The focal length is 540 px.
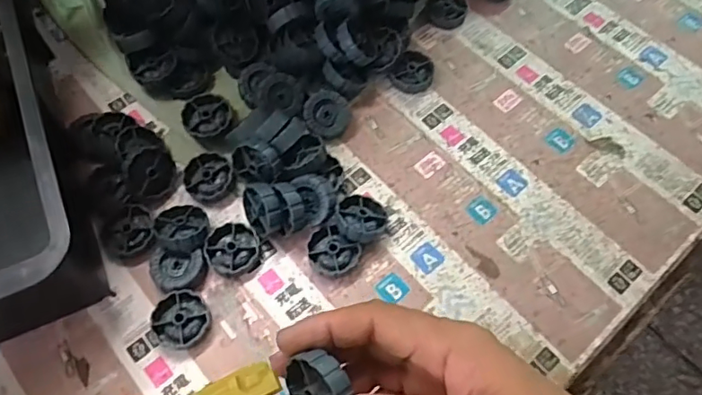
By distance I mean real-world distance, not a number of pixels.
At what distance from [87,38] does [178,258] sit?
242mm

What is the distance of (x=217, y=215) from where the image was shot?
413 mm

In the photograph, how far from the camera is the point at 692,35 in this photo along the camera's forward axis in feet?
1.574

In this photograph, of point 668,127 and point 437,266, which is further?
point 668,127

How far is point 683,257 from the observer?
39.3 centimetres

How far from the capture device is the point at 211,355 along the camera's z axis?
366 mm

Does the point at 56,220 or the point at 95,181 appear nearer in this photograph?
the point at 56,220

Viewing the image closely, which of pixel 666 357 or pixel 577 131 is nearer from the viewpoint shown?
pixel 577 131

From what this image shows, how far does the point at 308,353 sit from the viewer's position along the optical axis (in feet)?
0.850

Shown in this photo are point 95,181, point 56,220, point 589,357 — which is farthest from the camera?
point 95,181

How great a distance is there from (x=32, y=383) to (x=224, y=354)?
0.127m

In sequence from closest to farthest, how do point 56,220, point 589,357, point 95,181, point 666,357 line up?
1. point 56,220
2. point 589,357
3. point 95,181
4. point 666,357

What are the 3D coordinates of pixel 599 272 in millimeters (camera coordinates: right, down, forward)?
(181, 55, 392)

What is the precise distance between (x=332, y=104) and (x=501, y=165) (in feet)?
0.477

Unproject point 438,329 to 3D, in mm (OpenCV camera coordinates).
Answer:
(40, 60, 246)

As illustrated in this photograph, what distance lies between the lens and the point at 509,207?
0.416m

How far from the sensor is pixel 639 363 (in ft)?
3.292

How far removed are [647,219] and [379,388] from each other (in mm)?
258

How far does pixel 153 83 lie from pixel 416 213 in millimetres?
245

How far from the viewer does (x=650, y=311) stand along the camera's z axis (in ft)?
1.307

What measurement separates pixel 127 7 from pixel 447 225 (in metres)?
0.305

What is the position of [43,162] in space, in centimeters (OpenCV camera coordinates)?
(-18.1, -2.0, 31.5)

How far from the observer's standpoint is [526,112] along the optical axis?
0.455 meters
